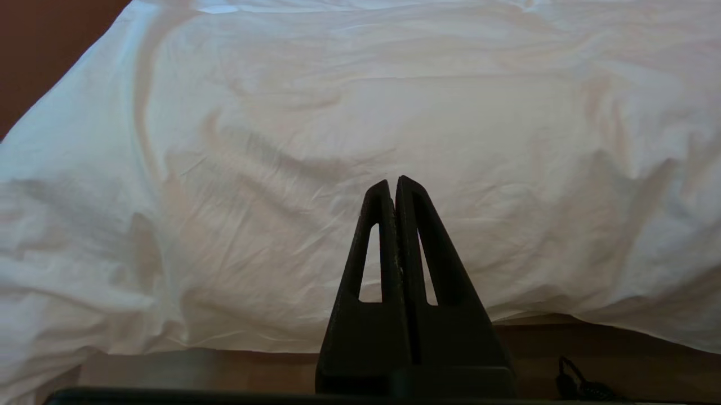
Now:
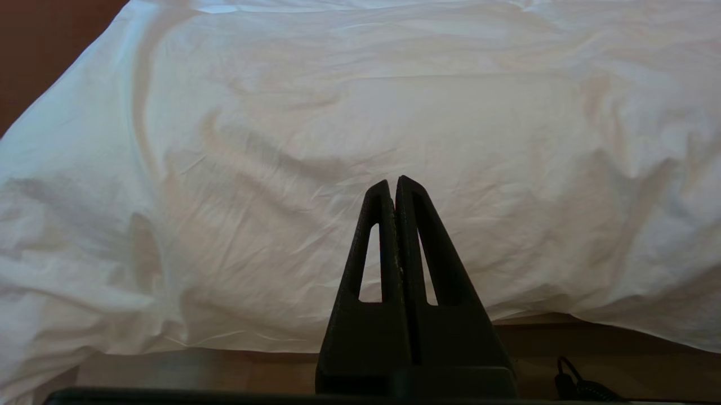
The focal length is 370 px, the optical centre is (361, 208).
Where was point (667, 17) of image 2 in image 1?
[669, 18]
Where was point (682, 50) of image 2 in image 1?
[684, 51]
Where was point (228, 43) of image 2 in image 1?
[229, 43]
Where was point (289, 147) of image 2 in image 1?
[289, 147]
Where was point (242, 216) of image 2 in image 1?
[243, 217]
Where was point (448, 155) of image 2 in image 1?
[448, 156]
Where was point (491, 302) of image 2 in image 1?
[490, 303]
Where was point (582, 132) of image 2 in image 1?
[582, 133]
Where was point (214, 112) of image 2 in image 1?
[215, 113]
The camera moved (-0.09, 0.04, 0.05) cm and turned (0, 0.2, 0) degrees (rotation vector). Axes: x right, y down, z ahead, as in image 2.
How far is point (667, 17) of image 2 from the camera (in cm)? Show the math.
Match in image 1: (669, 18)
Lens distortion: small
Corrected for the turn = (669, 18) rotated by (0, -0.2, 0) degrees = (667, 19)
Shift in y = 19 - 17 = 2 px, too small to triangulate
Depth by eye ≈ 51.1 cm
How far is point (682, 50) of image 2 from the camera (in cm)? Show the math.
Match in image 1: (684, 51)
Lens distortion: small
Corrected for the turn = (684, 51) rotated by (0, -0.2, 0) degrees = (682, 51)
Shift in y = 51 - 50 = 1 px, too small to triangulate
Depth by eye ≈ 42.4 cm
